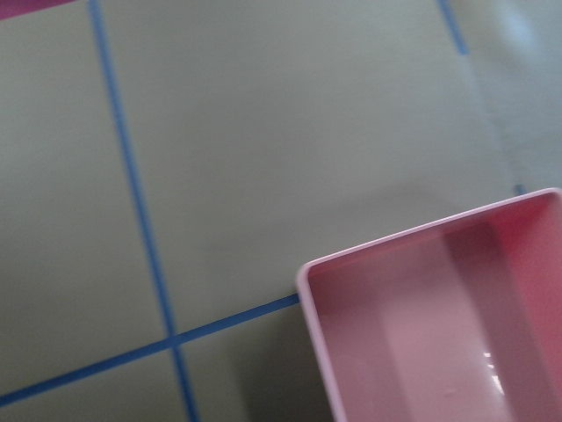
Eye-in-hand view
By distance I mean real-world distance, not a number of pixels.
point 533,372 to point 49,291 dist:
49 centimetres
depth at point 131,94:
45 centimetres
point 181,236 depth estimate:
43 centimetres
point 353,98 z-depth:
47 centimetres
